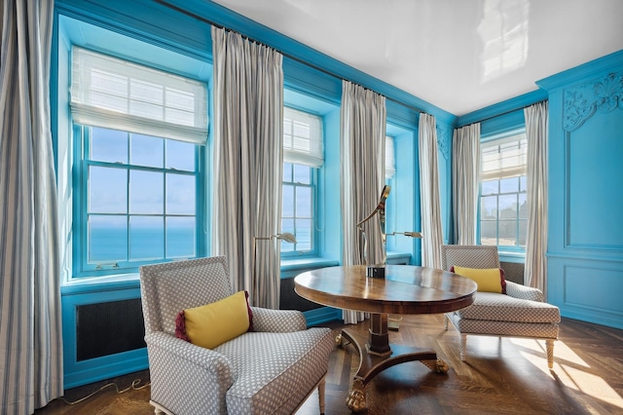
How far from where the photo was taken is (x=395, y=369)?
222 cm

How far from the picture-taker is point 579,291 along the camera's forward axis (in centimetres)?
344

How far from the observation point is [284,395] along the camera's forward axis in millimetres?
1268

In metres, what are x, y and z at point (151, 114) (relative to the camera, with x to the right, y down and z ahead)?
(-1.36, -0.79, 2.47)

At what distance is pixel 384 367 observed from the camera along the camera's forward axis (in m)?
2.01

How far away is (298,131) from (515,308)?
274cm

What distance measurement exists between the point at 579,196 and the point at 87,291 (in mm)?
5035

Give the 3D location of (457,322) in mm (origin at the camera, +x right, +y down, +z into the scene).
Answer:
(1219, 966, 2438)

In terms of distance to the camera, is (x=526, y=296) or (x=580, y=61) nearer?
(x=526, y=296)

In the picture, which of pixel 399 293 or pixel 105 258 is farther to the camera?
pixel 105 258

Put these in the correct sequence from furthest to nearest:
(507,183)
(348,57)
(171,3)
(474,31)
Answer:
(507,183) → (348,57) → (474,31) → (171,3)

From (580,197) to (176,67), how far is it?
465cm

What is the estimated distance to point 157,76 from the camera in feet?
8.38

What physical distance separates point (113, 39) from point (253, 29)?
1.12 metres

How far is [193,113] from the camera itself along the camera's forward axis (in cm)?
269

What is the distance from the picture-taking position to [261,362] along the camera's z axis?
1348 millimetres

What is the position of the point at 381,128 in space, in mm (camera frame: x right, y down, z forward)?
(892, -1017, 3732)

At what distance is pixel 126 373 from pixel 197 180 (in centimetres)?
163

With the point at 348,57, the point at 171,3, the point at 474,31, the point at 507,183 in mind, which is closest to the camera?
the point at 171,3

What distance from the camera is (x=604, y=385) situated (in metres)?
2.01

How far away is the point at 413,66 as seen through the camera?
3391 mm

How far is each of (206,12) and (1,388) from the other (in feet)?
9.41

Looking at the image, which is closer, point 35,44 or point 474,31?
point 35,44
